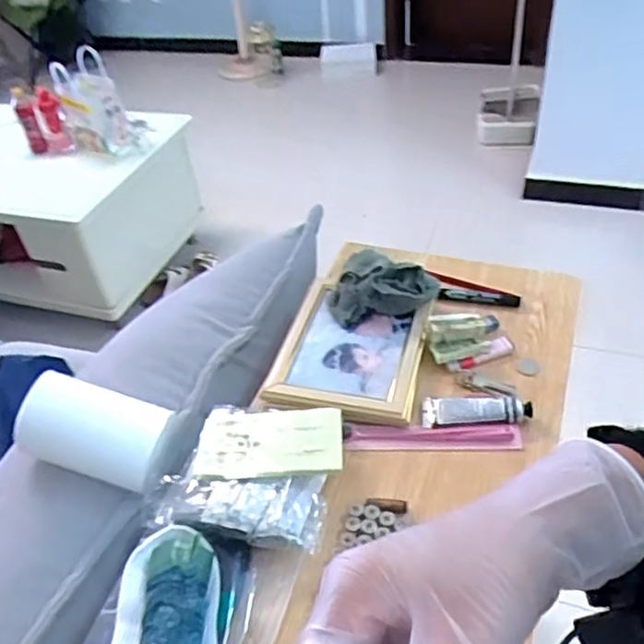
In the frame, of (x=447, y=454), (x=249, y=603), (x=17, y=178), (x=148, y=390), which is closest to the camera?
(x=249, y=603)

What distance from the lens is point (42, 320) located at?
2.201m

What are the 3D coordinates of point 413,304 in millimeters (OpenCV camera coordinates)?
(109, -20, 746)

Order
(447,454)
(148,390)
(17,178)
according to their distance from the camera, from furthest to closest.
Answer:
(17,178) → (148,390) → (447,454)

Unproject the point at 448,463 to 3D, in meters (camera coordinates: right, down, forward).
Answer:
(0.125, 0.140, 0.622)

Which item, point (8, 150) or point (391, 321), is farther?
point (8, 150)

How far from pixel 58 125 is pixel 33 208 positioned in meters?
0.339

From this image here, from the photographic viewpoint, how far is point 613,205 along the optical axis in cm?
241.5

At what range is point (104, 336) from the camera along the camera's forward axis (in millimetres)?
2240

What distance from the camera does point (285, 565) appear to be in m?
0.556

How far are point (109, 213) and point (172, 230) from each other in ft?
1.066

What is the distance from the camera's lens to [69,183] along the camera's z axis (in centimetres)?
190.3

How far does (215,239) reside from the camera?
2488mm

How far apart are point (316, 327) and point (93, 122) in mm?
1489

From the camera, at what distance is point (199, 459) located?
60.8cm

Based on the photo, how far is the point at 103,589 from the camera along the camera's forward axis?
567 millimetres

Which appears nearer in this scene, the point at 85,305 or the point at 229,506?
the point at 229,506

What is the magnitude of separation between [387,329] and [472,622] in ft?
1.810

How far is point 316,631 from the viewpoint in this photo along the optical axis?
0.682ft

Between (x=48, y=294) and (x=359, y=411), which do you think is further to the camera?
(x=48, y=294)

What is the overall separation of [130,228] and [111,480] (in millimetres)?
1446

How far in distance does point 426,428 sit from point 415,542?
0.430 m

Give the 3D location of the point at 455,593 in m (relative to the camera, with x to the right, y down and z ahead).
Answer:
(0.044, 0.090, 0.208)
